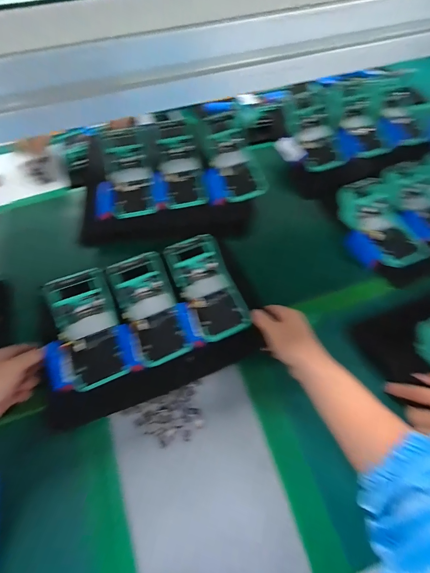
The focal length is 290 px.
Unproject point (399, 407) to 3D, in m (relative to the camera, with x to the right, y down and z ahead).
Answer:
(0.251, 0.164, 0.400)

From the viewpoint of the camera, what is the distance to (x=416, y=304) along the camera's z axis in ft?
1.564

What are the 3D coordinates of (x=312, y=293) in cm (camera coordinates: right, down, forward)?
(17.0, 1.2, 50.7)

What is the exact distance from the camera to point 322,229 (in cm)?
57.2

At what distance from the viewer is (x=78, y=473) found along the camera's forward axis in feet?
1.234

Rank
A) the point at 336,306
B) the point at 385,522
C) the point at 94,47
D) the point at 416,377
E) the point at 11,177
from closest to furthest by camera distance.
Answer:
the point at 94,47, the point at 385,522, the point at 416,377, the point at 336,306, the point at 11,177

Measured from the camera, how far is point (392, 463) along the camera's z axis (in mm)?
270

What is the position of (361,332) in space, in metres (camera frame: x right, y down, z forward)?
(0.233, 0.072, 0.465)

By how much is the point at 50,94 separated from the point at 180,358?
0.345m

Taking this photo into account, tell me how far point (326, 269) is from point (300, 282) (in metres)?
0.055

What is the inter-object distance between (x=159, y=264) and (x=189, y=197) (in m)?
0.165

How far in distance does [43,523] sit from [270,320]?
375 mm

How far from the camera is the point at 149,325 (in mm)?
442

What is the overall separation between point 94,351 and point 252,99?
2.644ft

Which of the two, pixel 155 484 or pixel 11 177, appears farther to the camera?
pixel 11 177

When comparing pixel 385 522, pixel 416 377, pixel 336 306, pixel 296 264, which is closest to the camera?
pixel 385 522

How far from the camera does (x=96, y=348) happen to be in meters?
0.432

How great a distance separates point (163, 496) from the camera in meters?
0.360

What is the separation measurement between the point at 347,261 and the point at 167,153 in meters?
0.403

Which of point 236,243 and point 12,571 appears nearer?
point 12,571

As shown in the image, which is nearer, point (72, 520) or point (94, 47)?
point (94, 47)

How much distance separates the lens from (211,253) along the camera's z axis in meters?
0.474

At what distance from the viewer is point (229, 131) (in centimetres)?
56.9
